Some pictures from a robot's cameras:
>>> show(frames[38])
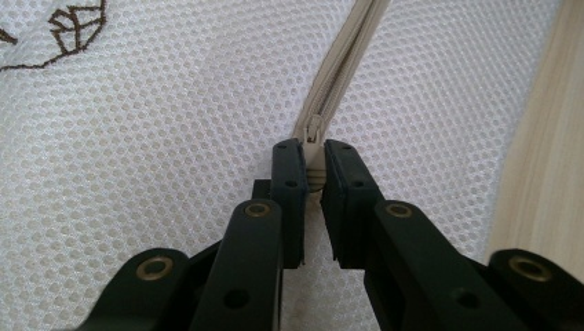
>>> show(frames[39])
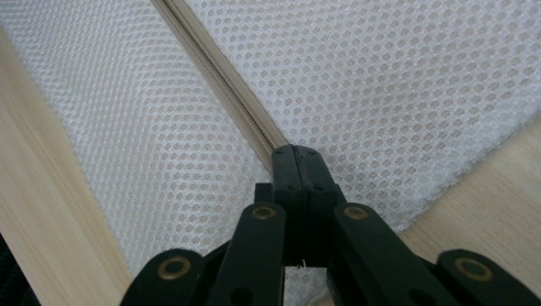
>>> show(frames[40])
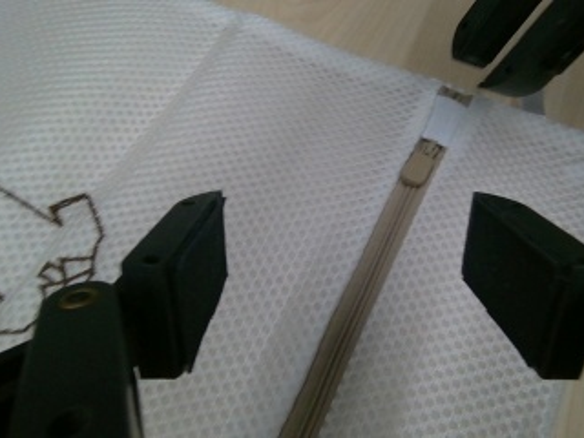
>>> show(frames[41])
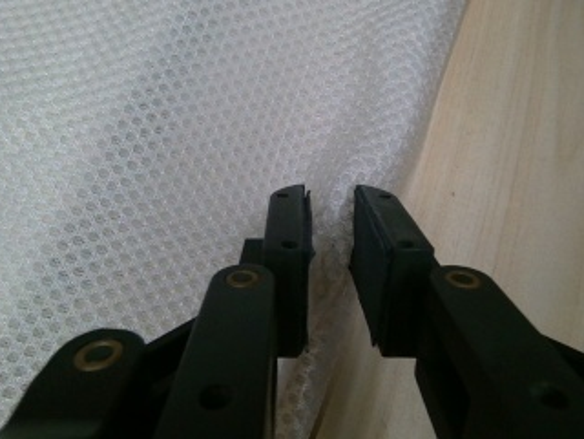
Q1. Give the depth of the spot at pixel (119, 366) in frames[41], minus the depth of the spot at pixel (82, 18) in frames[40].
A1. -0.156m

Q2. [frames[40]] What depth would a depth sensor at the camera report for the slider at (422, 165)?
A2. 0.174m

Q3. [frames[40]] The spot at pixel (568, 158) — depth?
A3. 0.175m

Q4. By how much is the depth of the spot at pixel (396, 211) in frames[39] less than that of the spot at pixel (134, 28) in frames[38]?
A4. 0.031m

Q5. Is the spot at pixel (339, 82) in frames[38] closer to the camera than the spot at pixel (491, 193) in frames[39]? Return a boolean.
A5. false

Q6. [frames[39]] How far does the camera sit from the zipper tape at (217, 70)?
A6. 0.128m

